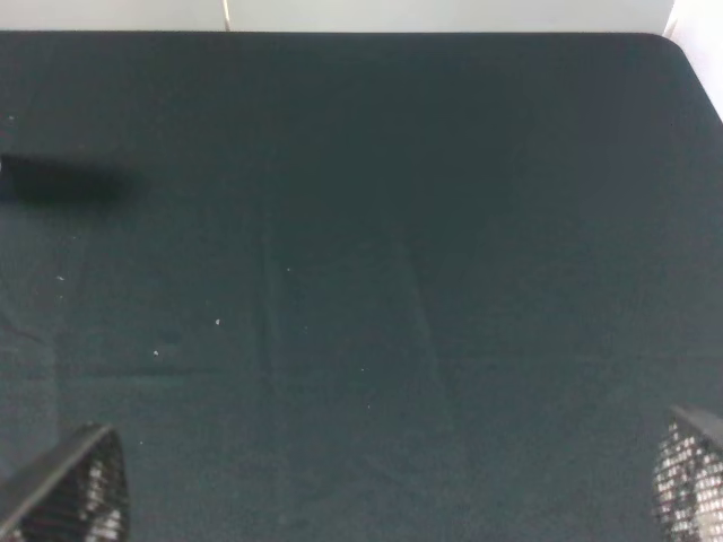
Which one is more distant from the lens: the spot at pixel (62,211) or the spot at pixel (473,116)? spot at pixel (473,116)
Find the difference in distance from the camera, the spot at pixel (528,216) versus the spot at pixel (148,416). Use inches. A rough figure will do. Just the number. 4
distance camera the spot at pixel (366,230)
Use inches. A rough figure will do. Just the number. 19
